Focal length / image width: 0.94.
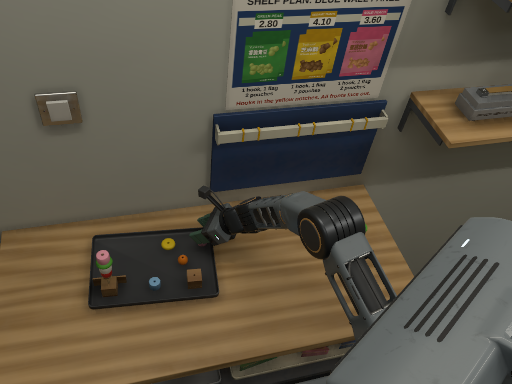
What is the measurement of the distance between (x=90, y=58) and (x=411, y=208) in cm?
122.9

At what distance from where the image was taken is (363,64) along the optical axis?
47.53 inches

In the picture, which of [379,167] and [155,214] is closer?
[155,214]

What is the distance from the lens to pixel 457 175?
5.520ft

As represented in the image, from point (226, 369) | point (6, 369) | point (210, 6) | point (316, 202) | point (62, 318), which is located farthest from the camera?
point (226, 369)

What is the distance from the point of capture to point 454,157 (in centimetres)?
160.0

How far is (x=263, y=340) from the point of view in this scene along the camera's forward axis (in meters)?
1.173

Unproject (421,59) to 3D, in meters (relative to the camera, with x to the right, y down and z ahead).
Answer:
(0.427, -0.342, 1.249)

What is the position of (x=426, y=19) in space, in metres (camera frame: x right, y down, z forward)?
(0.408, -0.413, 1.160)

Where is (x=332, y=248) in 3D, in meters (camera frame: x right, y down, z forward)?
(0.132, 0.097, 0.834)

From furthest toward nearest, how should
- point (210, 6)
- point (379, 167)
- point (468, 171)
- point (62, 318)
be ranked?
point (468, 171)
point (379, 167)
point (62, 318)
point (210, 6)

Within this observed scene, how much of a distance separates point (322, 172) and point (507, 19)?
623 millimetres

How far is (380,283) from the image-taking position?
1.319 m

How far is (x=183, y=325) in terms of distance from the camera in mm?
1178

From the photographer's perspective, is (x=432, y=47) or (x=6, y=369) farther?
(x=432, y=47)

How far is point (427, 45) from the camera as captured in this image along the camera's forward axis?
122.0 centimetres

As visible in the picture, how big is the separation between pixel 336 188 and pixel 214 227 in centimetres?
50.7

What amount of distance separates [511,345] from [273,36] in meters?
0.901

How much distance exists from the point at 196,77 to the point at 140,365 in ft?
2.198

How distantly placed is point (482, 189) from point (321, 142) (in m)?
0.792

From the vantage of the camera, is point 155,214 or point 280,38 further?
point 155,214

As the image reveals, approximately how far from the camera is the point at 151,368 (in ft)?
3.608

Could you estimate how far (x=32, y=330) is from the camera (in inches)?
44.56
